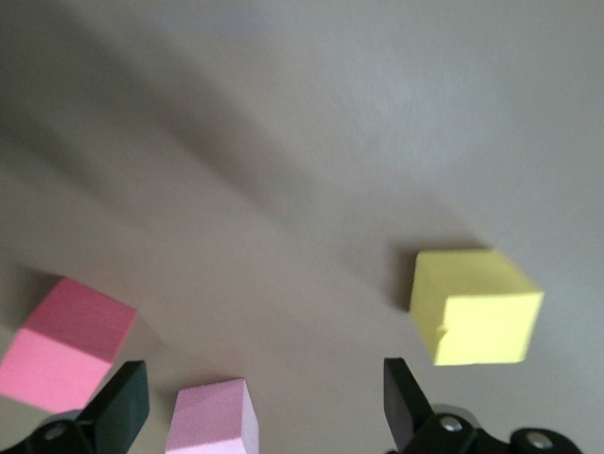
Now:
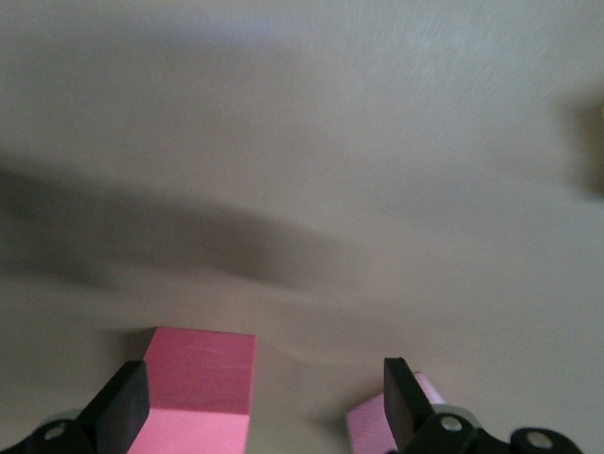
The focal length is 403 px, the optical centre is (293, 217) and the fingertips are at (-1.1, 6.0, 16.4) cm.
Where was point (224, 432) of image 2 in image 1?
[86, 370]
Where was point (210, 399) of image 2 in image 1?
[87, 344]
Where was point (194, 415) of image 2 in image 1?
[70, 351]
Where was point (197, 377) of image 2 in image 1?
[84, 326]
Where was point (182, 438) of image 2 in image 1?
[51, 365]
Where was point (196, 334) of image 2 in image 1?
[91, 292]
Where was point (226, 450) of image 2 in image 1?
[80, 384]
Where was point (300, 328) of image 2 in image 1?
[172, 317]
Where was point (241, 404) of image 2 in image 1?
[108, 355]
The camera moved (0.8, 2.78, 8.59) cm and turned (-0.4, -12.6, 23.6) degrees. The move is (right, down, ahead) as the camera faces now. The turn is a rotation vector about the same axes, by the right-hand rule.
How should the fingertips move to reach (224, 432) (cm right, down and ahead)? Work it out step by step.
In image 1: (86, 370)
Lens distortion: small
Corrected for the turn = (86, 370) rotated by (0.4, 12.6, -23.6) degrees = (257, 405)
Shift in x = 257 - 224 = 33 px
Pixels from centre = 257 - 293 = -36 px
Depth = (focal length * move right - pixels from centre * move ahead) / shift = (403 * 0.8 - (-36) * 8.59) / 33 = (322.4 - (-309.24)) / 33 = 631.64 / 33 = 19.1 cm
Right of the camera = (x - centre x) * depth / focal length = (224 - 293) * 19.1 / 403 = -3.3 cm
Down from the camera = (y - centre y) * depth / focal length = (432 - 217) * 19.1 / 403 = 10.2 cm
From the fingertips = (right, down, depth) - fingertips = (-3.3, 10.2, 19.1) - (-1.1, 6.0, 16.4) = (-2.2, 4.2, 2.7) cm
Between the fingers? no
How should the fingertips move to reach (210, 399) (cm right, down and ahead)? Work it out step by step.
In image 1: (87, 344)
Lens distortion: small
Corrected for the turn = (87, 344) rotated by (0.4, 12.6, -23.6) degrees = (248, 382)
Shift in x = 248 - 210 = 38 px
Pixels from centre = 248 - 293 = -45 px
Depth = (focal length * move right - pixels from centre * move ahead) / shift = (403 * 0.8 - (-45) * 8.59) / 38 = (322.4 - (-386.55)) / 38 = 708.95 / 38 = 18.7 cm
Right of the camera = (x - centre x) * depth / focal length = (210 - 293) * 18.7 / 403 = -3.9 cm
Down from the camera = (y - centre y) * depth / focal length = (399 - 217) * 18.7 / 403 = 8.4 cm
From the fingertips = (right, down, depth) - fingertips = (-3.9, 8.4, 18.7) - (-1.1, 6.0, 16.4) = (-2.8, 2.4, 2.3) cm
Between the fingers? no
